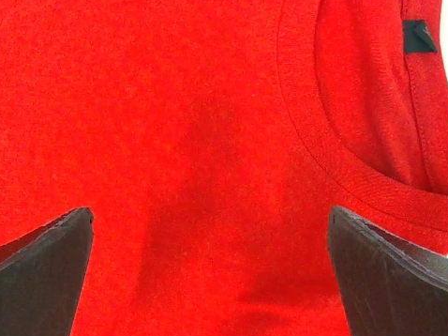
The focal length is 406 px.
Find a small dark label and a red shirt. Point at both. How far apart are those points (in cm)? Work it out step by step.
Small dark label: at (418, 36), depth: about 19.7 cm
Red shirt: at (98, 67), depth: about 19.6 cm
Offset across the image: about 15.7 cm
Depth offset = 19.7 - 19.6 = 0.1 cm
Straight-line distance = sqrt(offset across the image^2 + depth offset^2) = sqrt(15.7^2 + 0.1^2) = 15.7 cm
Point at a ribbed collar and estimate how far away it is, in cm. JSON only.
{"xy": [379, 188], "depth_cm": 19.6}
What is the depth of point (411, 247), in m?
0.10
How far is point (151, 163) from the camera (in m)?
0.20
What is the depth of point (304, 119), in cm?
19.9
